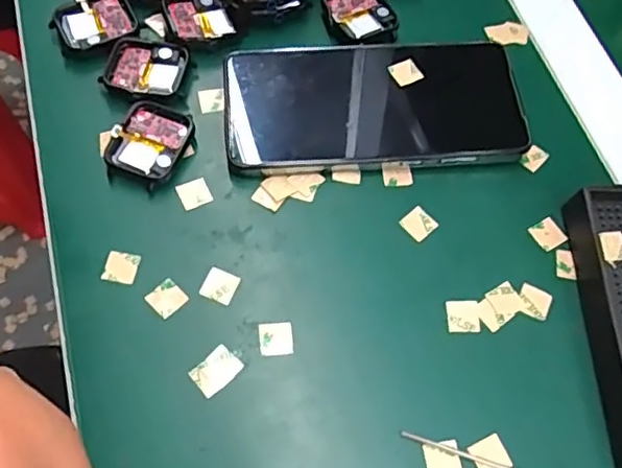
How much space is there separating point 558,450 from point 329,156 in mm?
179

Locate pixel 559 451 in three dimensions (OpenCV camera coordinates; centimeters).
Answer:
(11.1, 9.7, 27.0)

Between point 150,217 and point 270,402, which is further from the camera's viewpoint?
point 150,217

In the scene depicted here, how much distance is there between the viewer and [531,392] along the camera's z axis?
28.1 cm

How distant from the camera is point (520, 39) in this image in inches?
14.89

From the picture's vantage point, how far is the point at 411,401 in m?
0.28

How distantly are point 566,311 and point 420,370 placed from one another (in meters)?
0.08

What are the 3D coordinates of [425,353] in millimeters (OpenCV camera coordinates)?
(54, 57, 287)

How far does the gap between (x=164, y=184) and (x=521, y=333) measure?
0.636ft

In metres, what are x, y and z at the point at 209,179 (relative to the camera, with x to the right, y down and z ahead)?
(-0.054, -0.029, 0.321)

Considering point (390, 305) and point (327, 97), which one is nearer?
point (390, 305)

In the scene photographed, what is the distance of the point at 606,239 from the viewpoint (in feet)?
0.99

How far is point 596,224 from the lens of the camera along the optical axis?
0.30 metres

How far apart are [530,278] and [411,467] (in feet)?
0.37

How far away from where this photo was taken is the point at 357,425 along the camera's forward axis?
0.895ft

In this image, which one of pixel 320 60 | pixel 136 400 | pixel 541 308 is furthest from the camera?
pixel 320 60

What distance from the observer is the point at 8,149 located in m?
0.95

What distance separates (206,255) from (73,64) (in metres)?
0.14

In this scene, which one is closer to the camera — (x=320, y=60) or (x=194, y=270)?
(x=194, y=270)

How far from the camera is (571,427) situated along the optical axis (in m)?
0.28

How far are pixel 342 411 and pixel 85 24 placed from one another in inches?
10.27

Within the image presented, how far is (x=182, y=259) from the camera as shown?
0.30 metres

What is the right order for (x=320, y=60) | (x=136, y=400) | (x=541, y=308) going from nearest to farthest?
1. (x=136, y=400)
2. (x=541, y=308)
3. (x=320, y=60)
